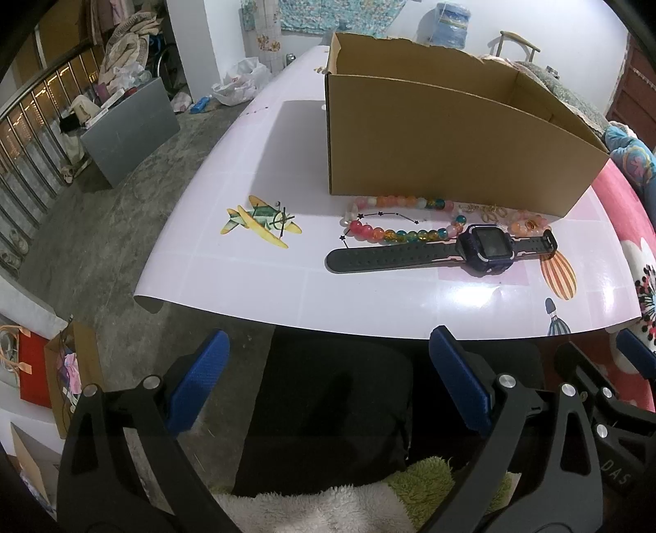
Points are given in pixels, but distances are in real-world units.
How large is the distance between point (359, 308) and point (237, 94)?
159.1 cm

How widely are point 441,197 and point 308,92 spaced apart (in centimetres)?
28.4

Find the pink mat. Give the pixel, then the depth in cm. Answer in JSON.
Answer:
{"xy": [254, 287], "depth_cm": 17.6}

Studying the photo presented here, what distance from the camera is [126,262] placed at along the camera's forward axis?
2.426ft

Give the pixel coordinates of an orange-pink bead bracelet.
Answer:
(529, 224)

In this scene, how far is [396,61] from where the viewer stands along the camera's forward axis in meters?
0.263

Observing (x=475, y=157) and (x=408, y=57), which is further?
(x=408, y=57)

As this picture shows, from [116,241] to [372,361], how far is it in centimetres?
114.3

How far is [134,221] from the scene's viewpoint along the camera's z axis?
0.837 m

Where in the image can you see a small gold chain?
(488, 211)

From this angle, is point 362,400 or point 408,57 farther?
point 408,57

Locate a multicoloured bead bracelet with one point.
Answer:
[390, 235]

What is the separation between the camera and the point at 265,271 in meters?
0.182

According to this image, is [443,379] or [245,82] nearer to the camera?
[443,379]

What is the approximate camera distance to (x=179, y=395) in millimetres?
61

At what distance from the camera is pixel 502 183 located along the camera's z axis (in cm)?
18.5

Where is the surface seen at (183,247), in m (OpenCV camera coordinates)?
(-0.127, -0.012, 0.194)

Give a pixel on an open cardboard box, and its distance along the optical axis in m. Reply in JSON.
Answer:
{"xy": [443, 144], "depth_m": 0.160}

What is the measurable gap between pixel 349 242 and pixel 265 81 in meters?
1.683

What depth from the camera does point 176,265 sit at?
185 millimetres

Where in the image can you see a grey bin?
(131, 123)

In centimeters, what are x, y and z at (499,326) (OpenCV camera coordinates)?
(13.1, 5.1, 15.6)

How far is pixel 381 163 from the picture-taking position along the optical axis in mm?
185
